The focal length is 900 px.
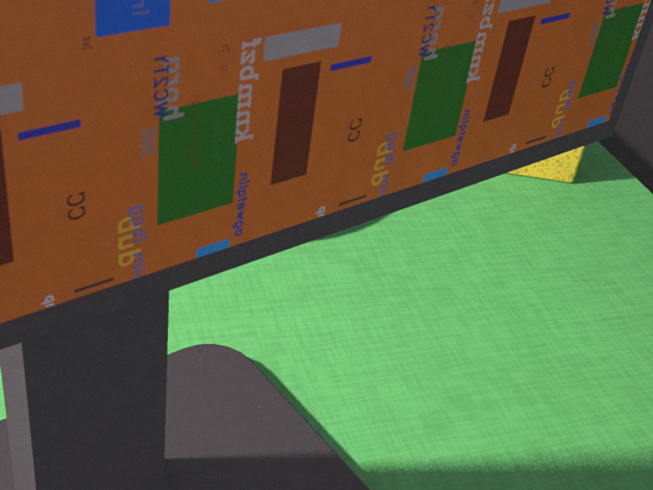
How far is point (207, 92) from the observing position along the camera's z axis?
0.902 feet

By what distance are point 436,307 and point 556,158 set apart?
0.632 ft

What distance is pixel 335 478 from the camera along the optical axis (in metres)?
0.416

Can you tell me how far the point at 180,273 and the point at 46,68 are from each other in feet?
0.315

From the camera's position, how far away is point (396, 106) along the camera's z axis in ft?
1.095

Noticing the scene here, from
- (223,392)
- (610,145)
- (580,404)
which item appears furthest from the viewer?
(610,145)

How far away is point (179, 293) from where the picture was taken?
0.522 metres

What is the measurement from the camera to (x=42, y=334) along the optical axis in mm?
287

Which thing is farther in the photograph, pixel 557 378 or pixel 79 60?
pixel 557 378

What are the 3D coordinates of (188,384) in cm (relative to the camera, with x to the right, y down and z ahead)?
(-6.9, 7.0, 45.2)

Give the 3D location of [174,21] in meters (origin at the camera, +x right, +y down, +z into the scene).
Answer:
(-0.043, -0.063, 0.254)

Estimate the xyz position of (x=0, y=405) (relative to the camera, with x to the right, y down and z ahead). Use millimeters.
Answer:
(-158, 78, 439)

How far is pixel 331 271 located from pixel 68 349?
0.863ft

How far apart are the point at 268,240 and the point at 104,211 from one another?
7.3 centimetres

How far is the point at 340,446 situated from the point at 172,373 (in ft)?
0.302

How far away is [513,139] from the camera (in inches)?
15.53

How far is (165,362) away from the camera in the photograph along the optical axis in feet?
1.138

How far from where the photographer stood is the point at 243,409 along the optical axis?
443mm

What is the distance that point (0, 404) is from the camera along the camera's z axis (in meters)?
0.439

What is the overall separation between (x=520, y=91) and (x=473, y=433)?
18.1cm

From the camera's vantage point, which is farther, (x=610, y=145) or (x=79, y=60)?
(x=610, y=145)

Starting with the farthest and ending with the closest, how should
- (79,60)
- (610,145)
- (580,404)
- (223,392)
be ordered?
(610,145)
(580,404)
(223,392)
(79,60)

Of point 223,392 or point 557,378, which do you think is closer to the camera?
point 223,392
